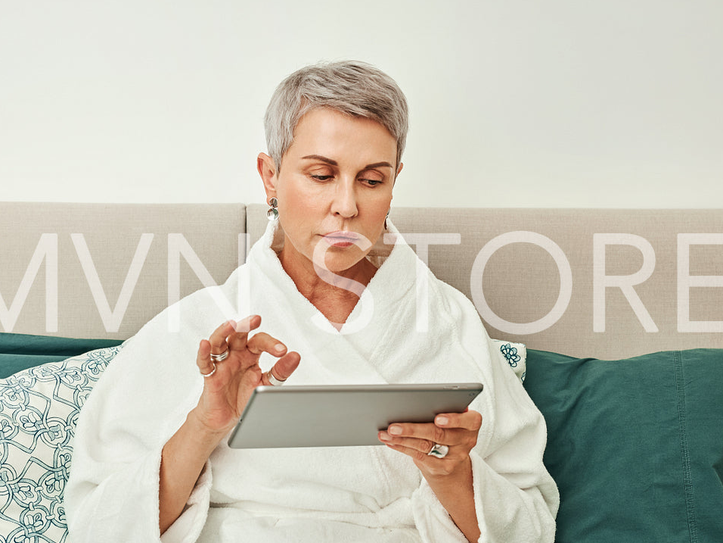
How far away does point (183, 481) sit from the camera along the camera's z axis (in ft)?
4.03

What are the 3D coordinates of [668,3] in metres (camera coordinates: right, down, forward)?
(0.72, -0.63, 2.03)

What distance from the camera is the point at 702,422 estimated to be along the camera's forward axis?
1.54m

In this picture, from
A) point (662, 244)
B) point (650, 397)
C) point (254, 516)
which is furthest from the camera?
point (662, 244)

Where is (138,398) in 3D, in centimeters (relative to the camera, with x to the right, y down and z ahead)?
(-37, 21, 135)

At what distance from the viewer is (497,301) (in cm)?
183

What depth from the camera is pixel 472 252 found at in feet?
5.98

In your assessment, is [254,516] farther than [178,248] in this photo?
No

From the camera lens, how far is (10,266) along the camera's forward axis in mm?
1698

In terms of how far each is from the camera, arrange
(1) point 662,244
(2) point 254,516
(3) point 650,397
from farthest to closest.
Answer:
(1) point 662,244 > (3) point 650,397 > (2) point 254,516

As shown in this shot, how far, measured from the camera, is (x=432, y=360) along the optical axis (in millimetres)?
1476

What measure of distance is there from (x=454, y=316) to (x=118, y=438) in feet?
2.07

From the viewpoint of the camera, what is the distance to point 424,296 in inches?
59.5

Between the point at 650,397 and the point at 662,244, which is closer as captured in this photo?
the point at 650,397

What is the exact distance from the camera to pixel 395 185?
2028 mm

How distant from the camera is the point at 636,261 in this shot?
1.84m

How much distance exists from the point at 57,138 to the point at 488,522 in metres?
1.29

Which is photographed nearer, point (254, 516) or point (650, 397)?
point (254, 516)

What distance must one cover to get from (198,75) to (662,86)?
3.58 ft

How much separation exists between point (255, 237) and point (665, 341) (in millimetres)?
907

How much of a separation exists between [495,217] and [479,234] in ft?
0.17

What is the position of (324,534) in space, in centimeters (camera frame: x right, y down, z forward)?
(-6, 41, 130)

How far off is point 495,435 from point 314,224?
18.5 inches
